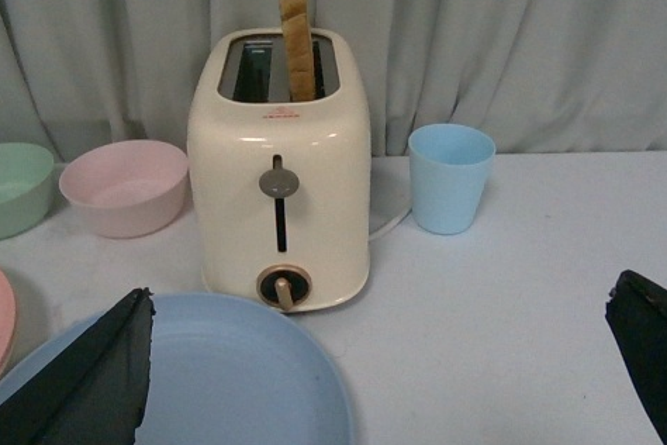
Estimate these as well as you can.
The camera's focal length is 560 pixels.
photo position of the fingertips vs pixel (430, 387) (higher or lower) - higher
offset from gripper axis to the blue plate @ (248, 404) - 2.0 inches to the left, then 9.9 inches down
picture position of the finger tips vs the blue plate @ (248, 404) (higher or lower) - higher
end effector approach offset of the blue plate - 6.4 inches
